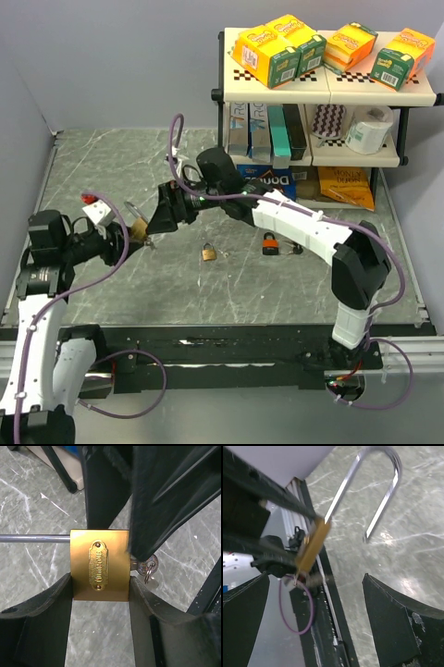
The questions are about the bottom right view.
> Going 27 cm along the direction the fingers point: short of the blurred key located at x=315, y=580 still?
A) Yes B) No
B
